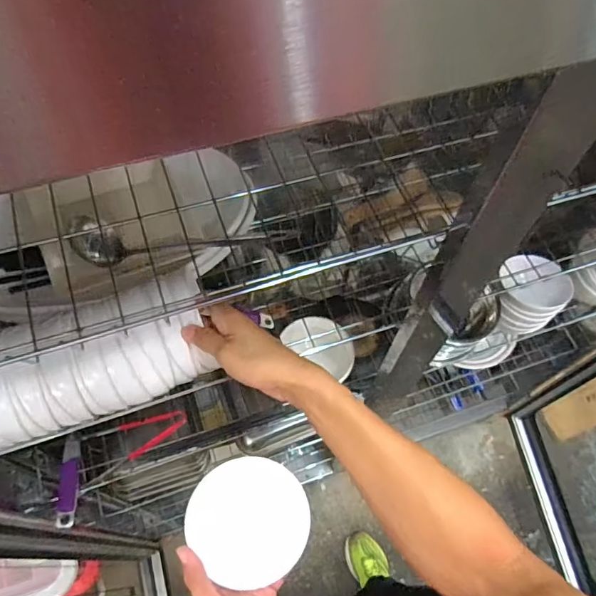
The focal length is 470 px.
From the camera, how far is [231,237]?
620 mm

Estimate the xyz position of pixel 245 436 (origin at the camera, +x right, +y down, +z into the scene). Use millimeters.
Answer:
(-111, 292, 960)

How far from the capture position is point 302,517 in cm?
45.1

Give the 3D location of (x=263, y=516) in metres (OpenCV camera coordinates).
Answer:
(-0.034, 0.216, 0.443)

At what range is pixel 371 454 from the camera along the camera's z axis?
1.314ft

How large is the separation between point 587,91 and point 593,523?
1.213 metres

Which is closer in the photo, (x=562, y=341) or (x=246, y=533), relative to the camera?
(x=246, y=533)

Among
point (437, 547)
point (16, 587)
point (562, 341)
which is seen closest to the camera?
point (437, 547)

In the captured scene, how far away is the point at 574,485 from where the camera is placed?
1.421m

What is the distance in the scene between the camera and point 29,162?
52.3cm

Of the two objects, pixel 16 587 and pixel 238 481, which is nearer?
pixel 238 481

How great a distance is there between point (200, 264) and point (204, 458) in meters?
0.550

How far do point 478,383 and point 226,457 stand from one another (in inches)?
29.16

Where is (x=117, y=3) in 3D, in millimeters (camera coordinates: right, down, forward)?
(-185, -298, 513)

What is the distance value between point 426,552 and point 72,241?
1.627ft

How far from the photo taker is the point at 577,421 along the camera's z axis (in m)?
1.473

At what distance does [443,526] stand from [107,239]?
49.5 cm

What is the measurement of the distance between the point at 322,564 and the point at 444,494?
1110 mm

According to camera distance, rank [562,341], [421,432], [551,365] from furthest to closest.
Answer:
[421,432] → [551,365] → [562,341]

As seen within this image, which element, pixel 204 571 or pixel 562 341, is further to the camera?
pixel 562 341

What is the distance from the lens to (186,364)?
0.491 metres

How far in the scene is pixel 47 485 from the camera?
0.712 m

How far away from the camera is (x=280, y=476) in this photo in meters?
0.458
